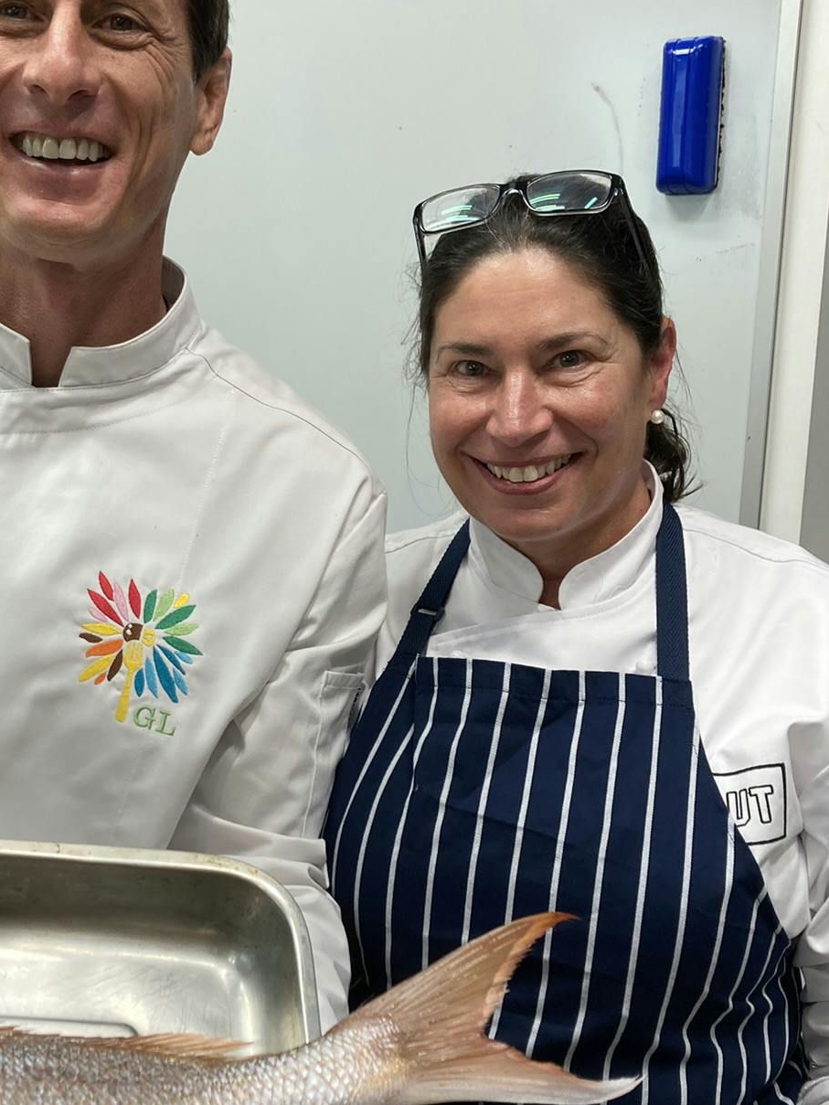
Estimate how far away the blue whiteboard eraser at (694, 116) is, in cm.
167.1
